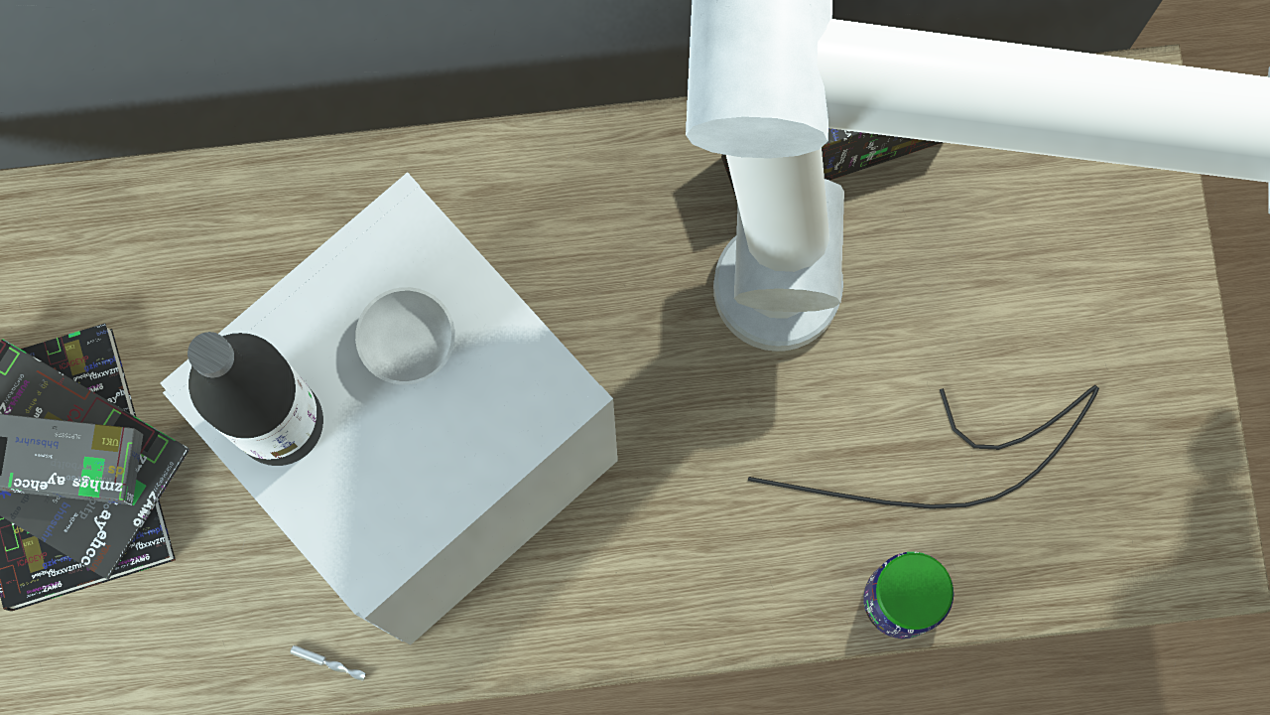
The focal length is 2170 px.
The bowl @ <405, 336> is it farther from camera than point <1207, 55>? No
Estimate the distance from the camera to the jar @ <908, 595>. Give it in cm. 206cm
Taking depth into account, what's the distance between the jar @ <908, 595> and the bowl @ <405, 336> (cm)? 56cm
